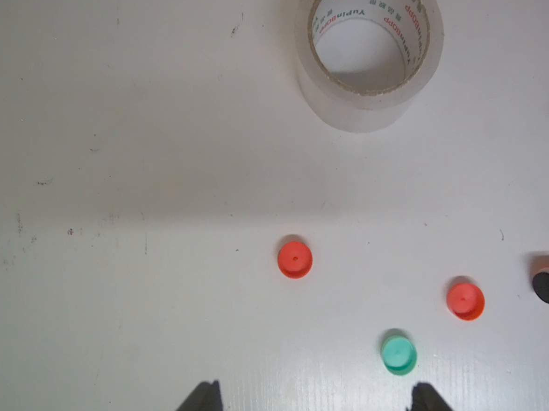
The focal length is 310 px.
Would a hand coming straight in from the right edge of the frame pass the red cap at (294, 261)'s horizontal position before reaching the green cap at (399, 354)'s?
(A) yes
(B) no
(B) no

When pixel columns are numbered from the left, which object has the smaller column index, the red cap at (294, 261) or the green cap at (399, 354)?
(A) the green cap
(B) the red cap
(B) the red cap

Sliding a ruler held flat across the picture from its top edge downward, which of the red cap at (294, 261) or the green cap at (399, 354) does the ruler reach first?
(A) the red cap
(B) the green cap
(A) the red cap

